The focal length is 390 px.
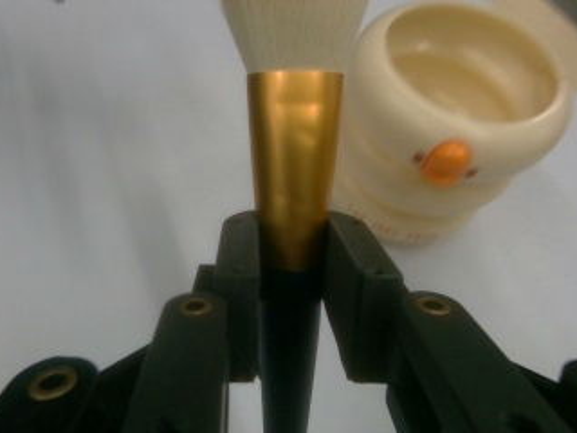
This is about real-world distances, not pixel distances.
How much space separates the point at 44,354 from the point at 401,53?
0.796 feet

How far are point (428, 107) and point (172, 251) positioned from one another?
0.499 feet

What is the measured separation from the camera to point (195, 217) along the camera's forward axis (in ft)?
0.77

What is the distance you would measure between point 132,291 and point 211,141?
11.2 cm

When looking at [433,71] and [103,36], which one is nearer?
[433,71]

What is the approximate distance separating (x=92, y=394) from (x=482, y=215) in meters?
0.26

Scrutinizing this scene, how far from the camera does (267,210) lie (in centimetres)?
8.2

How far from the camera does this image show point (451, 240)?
0.830 ft

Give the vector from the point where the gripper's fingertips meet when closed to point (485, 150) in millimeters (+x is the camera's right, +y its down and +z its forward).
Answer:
(82, -33, 55)

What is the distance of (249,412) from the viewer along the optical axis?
192 millimetres

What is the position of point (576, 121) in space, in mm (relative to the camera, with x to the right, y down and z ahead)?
(218, -72, 317)

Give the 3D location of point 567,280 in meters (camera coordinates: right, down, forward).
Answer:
(0.168, 0.039, 0.252)

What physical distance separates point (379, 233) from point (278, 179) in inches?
6.77

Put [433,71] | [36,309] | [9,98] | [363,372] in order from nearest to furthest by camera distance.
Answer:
[363,372] → [36,309] → [433,71] → [9,98]

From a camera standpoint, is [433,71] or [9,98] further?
[9,98]

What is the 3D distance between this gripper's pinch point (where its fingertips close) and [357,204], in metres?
0.12

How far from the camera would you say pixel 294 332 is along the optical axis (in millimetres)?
89

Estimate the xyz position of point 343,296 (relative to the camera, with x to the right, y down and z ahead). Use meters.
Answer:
(0.011, 0.016, 0.078)

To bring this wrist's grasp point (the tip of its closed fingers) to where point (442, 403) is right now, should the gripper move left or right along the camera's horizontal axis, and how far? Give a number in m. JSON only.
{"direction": "right", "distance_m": 0.021}

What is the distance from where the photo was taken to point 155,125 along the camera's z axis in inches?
10.32

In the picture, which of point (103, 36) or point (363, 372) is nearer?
point (363, 372)

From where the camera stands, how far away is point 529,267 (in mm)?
252

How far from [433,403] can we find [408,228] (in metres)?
0.18

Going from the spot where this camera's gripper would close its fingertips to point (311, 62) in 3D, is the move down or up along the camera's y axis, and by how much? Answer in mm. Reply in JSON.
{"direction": "up", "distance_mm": 35}

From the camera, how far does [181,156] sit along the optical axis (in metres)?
0.25

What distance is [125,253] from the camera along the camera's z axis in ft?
0.72

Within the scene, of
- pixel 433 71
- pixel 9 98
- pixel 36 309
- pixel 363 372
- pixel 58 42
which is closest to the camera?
pixel 363 372
